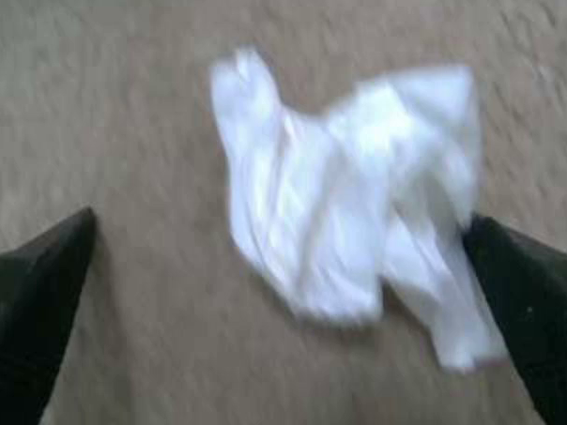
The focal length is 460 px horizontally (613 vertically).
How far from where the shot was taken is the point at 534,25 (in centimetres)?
14.3

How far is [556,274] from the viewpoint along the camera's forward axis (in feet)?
0.308

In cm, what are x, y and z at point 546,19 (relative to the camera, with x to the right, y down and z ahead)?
(7.8, -4.3, 14.4)

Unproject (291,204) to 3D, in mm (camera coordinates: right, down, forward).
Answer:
(2, -2, 117)

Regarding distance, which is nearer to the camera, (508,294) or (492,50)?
(508,294)

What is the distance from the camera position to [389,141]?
0.393ft

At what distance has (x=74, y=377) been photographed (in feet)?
0.355

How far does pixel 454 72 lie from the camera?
0.129m

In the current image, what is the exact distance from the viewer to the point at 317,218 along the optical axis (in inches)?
4.63

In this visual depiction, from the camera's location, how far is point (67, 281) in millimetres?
101

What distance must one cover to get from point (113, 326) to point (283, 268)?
0.045 metres

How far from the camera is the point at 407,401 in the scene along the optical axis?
0.116m

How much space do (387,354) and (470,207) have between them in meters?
0.037

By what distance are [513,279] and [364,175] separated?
0.124ft

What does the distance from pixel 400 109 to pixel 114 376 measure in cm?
8.9

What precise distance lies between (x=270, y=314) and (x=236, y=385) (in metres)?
0.016

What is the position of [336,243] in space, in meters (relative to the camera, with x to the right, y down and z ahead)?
(0.013, 0.006, 0.117)

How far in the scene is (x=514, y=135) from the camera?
5.30 inches

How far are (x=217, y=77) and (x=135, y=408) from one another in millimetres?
69
